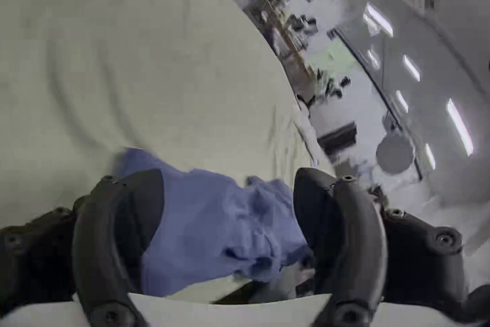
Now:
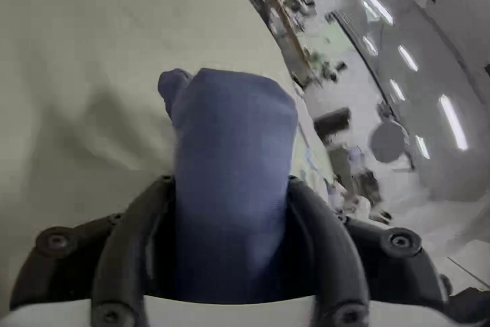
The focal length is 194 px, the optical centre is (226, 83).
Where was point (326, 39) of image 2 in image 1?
[329, 56]
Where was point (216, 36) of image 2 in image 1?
[220, 55]
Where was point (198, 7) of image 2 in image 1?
[202, 28]
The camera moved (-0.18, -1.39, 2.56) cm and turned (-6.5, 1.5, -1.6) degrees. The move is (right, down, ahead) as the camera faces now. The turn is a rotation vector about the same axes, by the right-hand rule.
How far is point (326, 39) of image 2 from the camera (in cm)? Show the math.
In image 1: (329, 56)
Lens distortion: too large to triangulate
Estimated depth ≈ 534.2 cm
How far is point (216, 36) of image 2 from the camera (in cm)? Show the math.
In image 1: (220, 55)
Lens distortion: small
With the camera's turn undone = (220, 55) rotated by (6.5, -1.5, 1.6) degrees = (216, 32)
Disparity in y = 32 - 36 = -4 px, too small to triangulate
Estimated depth ≈ 45.9 cm
